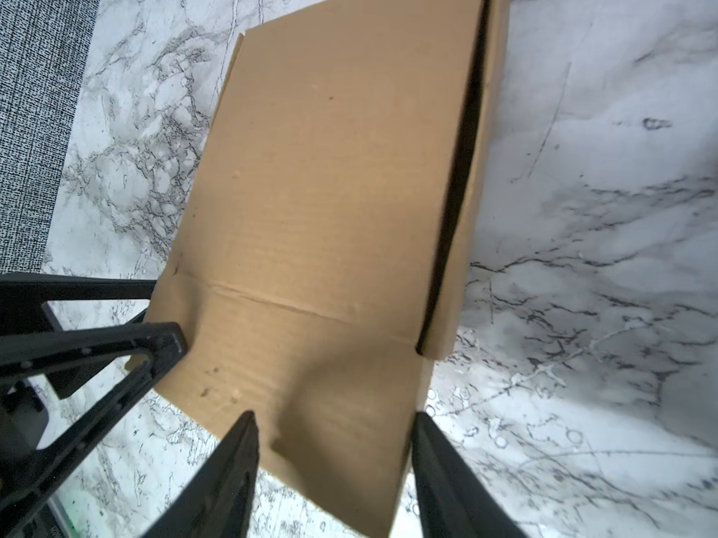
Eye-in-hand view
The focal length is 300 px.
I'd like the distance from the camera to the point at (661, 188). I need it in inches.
5.2 in, roughly.
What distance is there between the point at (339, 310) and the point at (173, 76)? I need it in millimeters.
Estimated: 350 mm.
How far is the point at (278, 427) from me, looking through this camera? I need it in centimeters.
The point at (278, 427) sits about 10.3 cm away.
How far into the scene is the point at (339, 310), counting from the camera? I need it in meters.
0.104 m or so.
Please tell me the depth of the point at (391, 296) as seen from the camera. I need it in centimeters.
Close to 9.8 cm.
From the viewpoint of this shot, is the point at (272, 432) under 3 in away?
no
